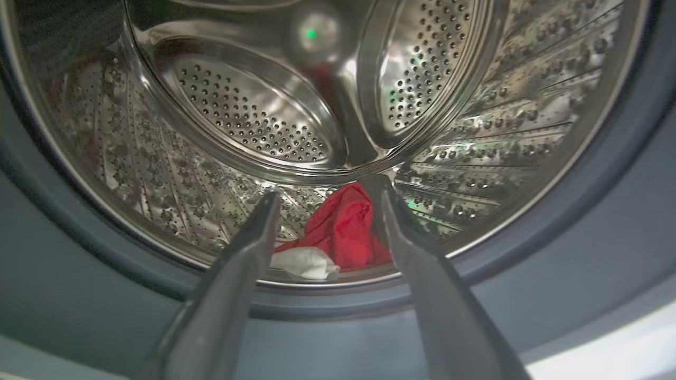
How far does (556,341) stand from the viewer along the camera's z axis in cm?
15.5

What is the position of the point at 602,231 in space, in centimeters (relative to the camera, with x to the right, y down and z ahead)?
(16.6, 3.0, 15.5)

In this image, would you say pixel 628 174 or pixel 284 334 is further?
pixel 284 334

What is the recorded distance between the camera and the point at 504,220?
0.23 m

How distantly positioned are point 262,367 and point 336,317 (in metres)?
0.07

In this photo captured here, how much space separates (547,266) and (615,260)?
40mm

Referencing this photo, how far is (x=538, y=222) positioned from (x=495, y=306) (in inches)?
2.97

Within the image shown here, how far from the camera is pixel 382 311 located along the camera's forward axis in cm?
22.6

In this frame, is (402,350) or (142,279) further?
(402,350)

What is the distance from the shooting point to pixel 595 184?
0.17 metres

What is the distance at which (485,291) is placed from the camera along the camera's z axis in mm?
204

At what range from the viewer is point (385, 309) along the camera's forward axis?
0.23 m

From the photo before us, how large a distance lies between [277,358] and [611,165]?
0.26 meters

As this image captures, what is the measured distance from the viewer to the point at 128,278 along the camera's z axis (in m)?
0.15

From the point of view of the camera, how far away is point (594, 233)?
0.16 metres

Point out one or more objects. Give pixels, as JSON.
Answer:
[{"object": "drum", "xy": [253, 116]}]

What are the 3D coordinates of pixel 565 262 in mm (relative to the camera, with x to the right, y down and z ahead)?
(155, 53, 170)
